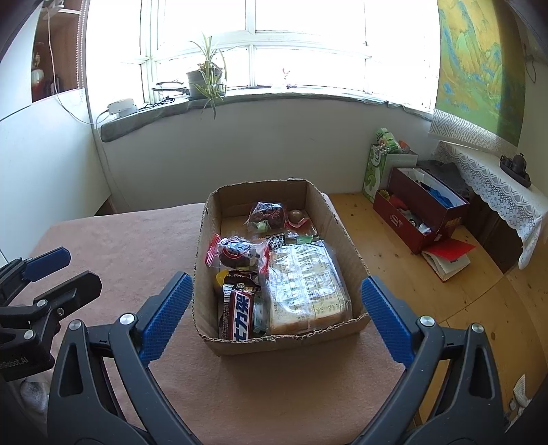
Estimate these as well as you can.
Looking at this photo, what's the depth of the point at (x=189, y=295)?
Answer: 10.1 cm
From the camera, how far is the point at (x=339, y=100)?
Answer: 68.9 cm
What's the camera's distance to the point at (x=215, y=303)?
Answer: 22.5 cm
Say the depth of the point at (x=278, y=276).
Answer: 22.8 cm
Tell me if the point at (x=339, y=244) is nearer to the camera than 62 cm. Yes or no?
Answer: yes
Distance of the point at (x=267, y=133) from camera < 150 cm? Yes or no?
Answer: yes
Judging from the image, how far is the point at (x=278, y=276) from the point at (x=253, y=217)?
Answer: 12.4 cm
